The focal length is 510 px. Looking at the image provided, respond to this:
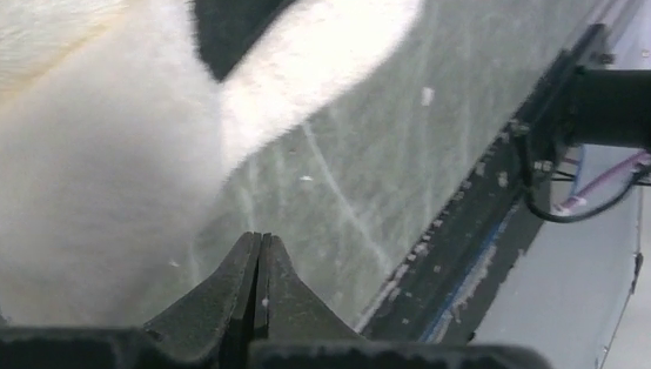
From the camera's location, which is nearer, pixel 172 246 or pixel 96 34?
pixel 96 34

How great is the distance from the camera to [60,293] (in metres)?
0.14

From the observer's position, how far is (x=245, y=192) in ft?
0.63

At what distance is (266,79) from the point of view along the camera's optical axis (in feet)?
0.53

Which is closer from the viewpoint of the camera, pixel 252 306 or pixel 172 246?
pixel 252 306

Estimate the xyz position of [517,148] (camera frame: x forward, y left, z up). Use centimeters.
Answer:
(39.2, -14.3, 2.7)

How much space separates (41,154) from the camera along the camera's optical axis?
0.421 feet

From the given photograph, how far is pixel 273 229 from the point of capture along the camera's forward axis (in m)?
0.21

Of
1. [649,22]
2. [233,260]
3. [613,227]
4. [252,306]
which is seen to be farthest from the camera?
[613,227]

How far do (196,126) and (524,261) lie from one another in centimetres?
36.2

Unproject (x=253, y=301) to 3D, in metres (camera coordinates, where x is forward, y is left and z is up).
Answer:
(0.093, 0.014, -0.022)

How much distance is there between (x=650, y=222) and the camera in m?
0.96

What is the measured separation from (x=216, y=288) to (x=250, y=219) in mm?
100

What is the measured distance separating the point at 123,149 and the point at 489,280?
30.9 centimetres

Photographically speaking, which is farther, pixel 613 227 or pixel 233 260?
pixel 613 227

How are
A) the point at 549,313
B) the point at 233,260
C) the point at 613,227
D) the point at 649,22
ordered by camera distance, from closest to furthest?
the point at 233,260, the point at 549,313, the point at 649,22, the point at 613,227

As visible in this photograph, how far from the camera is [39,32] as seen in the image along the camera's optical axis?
0.12m

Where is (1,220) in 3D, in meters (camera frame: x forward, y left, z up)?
(0.123, 0.083, -0.009)

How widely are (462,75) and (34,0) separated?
248 mm

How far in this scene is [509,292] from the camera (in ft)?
1.39

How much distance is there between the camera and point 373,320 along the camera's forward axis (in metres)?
0.28

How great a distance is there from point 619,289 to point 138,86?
2.793 ft

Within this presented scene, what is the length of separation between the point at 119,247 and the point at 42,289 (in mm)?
24
